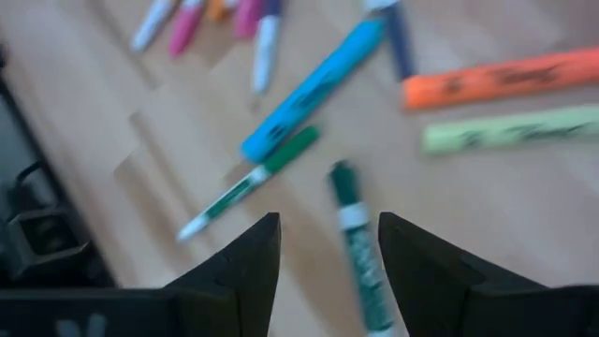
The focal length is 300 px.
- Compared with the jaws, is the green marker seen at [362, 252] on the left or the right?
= right
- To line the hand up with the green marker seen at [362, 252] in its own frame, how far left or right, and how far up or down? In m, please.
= right 0.027 and down 0.056
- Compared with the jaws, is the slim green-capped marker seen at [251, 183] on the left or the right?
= left
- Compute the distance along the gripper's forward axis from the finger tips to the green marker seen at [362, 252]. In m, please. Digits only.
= 0.060
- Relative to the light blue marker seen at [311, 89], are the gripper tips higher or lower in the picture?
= lower
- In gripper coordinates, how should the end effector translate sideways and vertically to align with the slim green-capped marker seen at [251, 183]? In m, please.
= left 0.046 and down 0.029
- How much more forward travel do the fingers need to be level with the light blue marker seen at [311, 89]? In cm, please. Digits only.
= 10.6
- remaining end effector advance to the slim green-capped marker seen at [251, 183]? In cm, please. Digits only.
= 10.4
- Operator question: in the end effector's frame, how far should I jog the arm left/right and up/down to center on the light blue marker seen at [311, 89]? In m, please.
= left 0.004 and up 0.036
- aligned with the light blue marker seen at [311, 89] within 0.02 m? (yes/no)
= no
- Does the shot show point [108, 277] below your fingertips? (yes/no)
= yes
